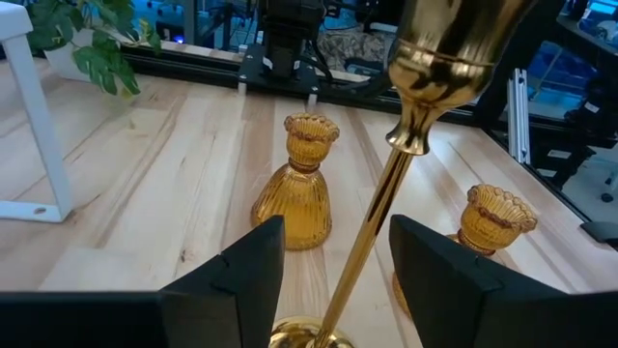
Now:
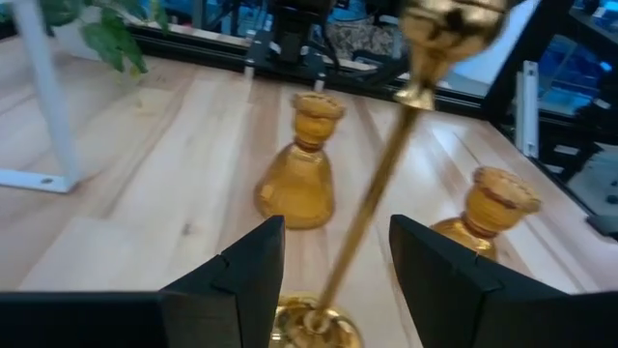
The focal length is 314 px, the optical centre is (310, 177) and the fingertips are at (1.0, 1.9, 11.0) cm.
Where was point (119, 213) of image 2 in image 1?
[114, 241]
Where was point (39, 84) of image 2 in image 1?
[28, 109]
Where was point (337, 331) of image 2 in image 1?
out of view
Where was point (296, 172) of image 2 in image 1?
[292, 193]
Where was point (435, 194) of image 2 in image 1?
[431, 206]
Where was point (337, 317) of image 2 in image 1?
[336, 340]
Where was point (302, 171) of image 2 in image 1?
[298, 192]
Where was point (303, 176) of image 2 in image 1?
[299, 197]
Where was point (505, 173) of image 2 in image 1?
[499, 190]
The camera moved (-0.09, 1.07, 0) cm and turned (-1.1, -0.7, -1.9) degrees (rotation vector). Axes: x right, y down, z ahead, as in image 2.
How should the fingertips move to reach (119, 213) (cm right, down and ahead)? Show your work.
Match in image 1: (114, 241)
Lens distortion: small
Corrected for the turn = (114, 241) rotated by (1.1, 0.7, 1.9) degrees = (118, 228)
Disparity in y = 228 − 213 = 15 px
Pixels from centre = 228 − 177 = 51 px
Depth = (focal length × move down − pixels from centre × move ahead) ÷ disparity = (314 × 1.07 − 51 × 0) ÷ 15 = (335.98 − 0) ÷ 15 = 335.98 ÷ 15 = 22.4 cm
Right of the camera ≈ -13.8 cm
Down from the camera ≈ 2.6 cm
From the fingertips = (right, down, depth) − fingertips = (-13.8, 2.6, 22.4) − (1.0, 1.9, 11.0) = (-14.8, 0.7, 11.4) cm
Would closing now pinch that exact spot? no
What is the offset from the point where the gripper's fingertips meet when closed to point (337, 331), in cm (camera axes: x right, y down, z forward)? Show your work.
Match in image 1: out of view, so can't triangulate
Depth by eye ≈ 17.3 cm
Right of the camera = (x − centre x) × depth ÷ focal length = (337 − 310) × 17.3 ÷ 314 = 1.5 cm
Down from the camera = (y − centre y) × depth ÷ focal length = (331 − 177) × 17.3 ÷ 314 = 8.5 cm
From the fingertips = (right, down, depth) − fingertips = (1.5, 8.5, 17.3) − (1.0, 1.9, 11.0) = (0.5, 6.6, 6.3) cm
Would closing now pinch that exact spot? no
